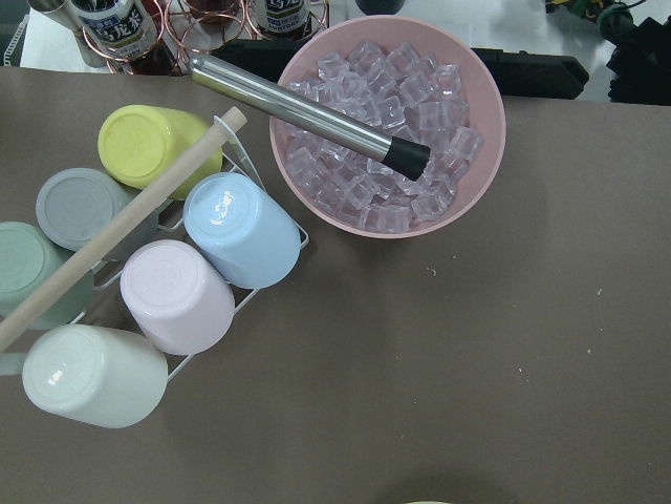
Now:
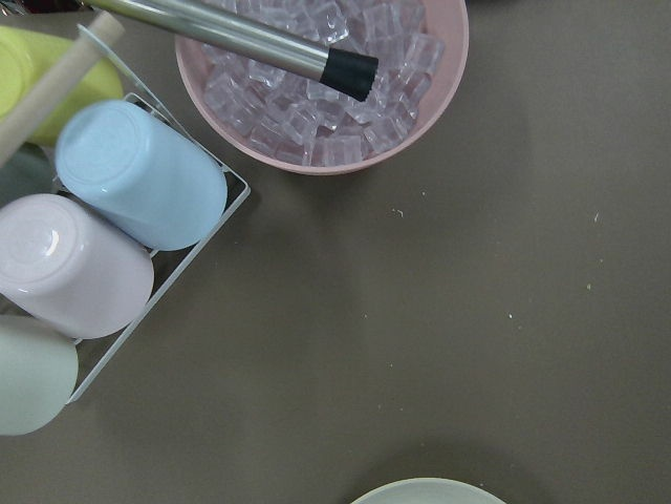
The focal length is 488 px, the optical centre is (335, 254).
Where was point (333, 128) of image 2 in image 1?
[386, 197]
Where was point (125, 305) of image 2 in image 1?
[215, 330]
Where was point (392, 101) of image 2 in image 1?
[436, 180]
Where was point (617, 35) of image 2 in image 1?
[627, 137]
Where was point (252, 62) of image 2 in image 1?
[325, 140]
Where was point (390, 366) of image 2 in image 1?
[414, 402]
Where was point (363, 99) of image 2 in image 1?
[415, 179]
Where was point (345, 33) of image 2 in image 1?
[402, 121]
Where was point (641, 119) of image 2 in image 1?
[643, 209]
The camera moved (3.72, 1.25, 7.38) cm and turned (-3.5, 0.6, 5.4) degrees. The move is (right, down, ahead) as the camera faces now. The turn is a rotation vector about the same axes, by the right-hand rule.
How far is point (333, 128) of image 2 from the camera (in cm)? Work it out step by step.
Match in image 1: (386, 197)
Lens distortion: small
Corrected for the turn = (386, 197) rotated by (3.5, -0.6, -5.4) degrees = (374, 162)
Parallax in x = 374 - 333 = 41 px
Pixels from centre = 374 - 335 = 39 px
Depth = (focal length · move right - pixels from centre · move ahead) / parallax = (488 · 3.72 - 39 · 7.38) / 41 = (1815.36 - 287.82) / 41 = 1527.54 / 41 = 37.3 cm
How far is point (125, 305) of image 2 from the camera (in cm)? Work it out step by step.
Match in image 1: (215, 330)
Lens distortion: small
Corrected for the turn = (215, 330) rotated by (3.5, -0.6, -5.4) degrees = (217, 311)
Parallax in x = 217 - 125 = 92 px
Pixels from centre = 217 - 335 = -118 px
Depth = (focal length · move right - pixels from centre · move ahead) / parallax = (488 · 3.72 - (-118) · 7.38) / 92 = (1815.36 - (-870.84)) / 92 = 2686.2 / 92 = 29.2 cm
